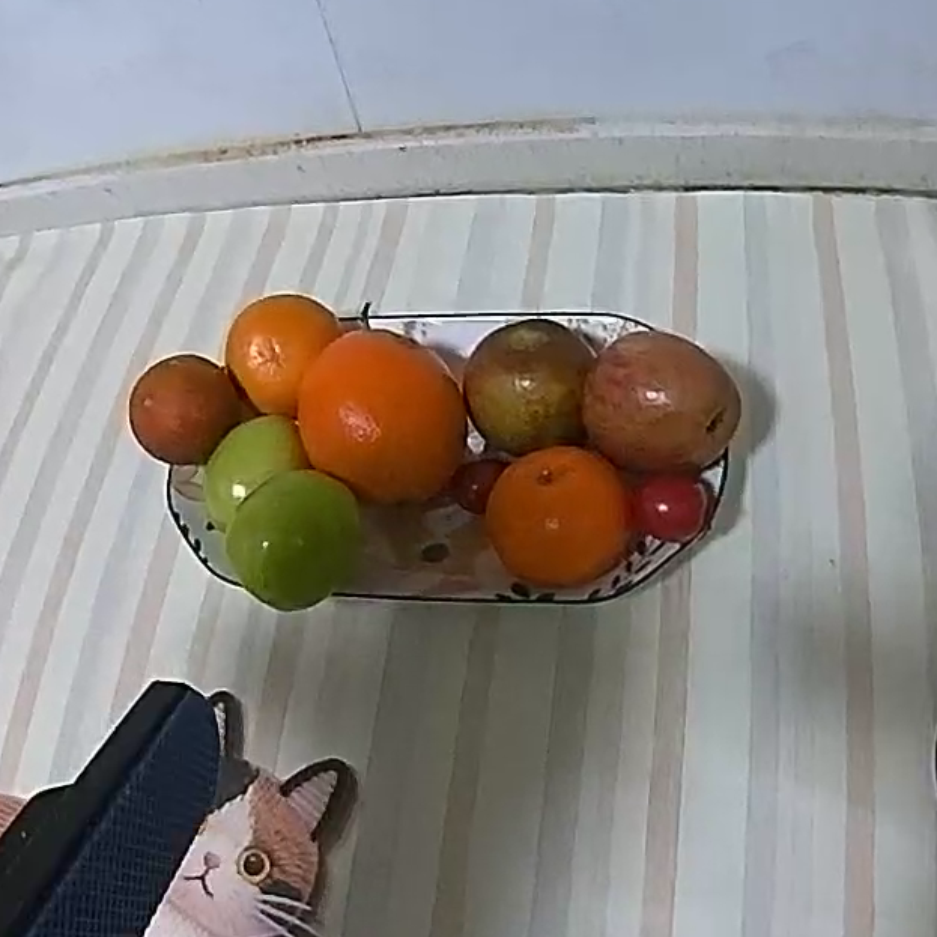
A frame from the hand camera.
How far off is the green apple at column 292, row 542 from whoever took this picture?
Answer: The depth is 35.8 cm.
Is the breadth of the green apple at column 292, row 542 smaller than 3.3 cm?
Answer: Nope.
